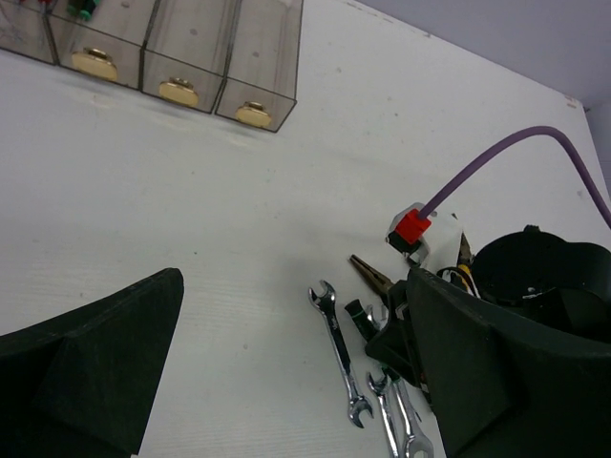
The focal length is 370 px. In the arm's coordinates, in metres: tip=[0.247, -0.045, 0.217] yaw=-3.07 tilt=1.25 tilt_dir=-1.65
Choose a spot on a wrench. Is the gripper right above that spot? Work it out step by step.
Wrench: pixel (339, 348)
Going straight down, the gripper lands at: (202, 327)
Gap right in the image ≈ 0.146 m
Gap up in the image ≈ -0.018 m
Image right, in the arm's axes = (cos(yaw), sin(yaw)) = (cos(-3.07), sin(-3.07)) = (-0.997, -0.072)
Image up, in the arm's axes = (-sin(yaw), cos(yaw)) = (0.072, -0.997)
Move = gap right * image right + gap up * image up = 0.146 * (-0.997, -0.072) + (-0.018) * (0.072, -0.997) = (-0.147, 0.007) m
New position = tip + move = (0.247, -0.045) + (-0.147, 0.007) = (0.100, -0.038) m
Distance to move = sqrt((-0.147)^2 + 0.007^2) = 0.147 m
Lined up (within 0.02 m)? 0.147 >= 0.02, so no
